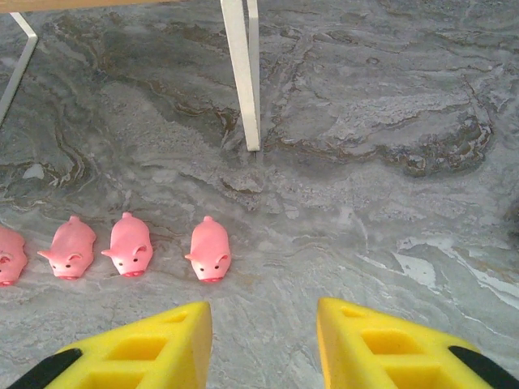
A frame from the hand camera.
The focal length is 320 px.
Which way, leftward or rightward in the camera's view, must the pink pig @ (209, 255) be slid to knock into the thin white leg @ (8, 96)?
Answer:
leftward
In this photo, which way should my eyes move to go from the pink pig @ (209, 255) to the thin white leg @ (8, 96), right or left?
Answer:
left
